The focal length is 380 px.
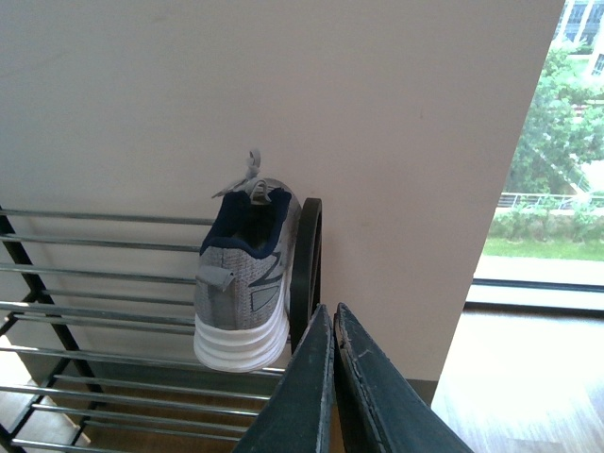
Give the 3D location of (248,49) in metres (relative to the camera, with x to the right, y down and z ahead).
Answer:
(-0.058, -0.195, 0.402)

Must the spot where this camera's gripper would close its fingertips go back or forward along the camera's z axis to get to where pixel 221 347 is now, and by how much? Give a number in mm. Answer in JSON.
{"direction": "forward", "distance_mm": 171}

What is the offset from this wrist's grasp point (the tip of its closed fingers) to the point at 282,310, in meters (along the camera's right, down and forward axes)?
(-0.024, 0.042, 0.204)

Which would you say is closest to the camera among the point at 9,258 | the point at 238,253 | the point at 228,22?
the point at 238,253

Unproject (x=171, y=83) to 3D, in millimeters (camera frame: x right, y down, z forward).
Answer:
(-151, -170, 430)

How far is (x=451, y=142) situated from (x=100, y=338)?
0.723 meters

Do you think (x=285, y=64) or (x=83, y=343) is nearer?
(x=285, y=64)

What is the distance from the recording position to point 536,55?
383 mm

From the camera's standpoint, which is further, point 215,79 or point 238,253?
point 215,79

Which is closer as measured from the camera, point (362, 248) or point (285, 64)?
point (285, 64)

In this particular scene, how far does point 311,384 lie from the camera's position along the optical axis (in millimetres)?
69

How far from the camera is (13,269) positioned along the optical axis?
569 mm

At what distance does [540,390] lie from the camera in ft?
2.963

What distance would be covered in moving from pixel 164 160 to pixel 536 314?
1.154 m

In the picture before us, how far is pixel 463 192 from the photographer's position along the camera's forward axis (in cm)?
47.4

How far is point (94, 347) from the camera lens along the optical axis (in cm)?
76.3

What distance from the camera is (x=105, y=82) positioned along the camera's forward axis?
437 mm

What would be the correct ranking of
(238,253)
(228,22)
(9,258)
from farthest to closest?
(9,258) > (228,22) > (238,253)

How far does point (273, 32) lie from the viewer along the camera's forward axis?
1.284 ft

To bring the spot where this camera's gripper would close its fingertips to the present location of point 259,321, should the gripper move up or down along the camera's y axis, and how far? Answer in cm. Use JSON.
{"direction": "down", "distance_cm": 4.2}

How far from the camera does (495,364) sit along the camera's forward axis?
0.969 m

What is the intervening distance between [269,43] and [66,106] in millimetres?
266

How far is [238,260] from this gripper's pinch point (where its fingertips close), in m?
0.154

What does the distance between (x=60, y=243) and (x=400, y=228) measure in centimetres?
50.6

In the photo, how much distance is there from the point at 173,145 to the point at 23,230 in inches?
12.17

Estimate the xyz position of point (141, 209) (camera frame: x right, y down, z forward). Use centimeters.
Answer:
(-22.6, -3.1, 52.4)

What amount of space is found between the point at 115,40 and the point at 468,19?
373 millimetres
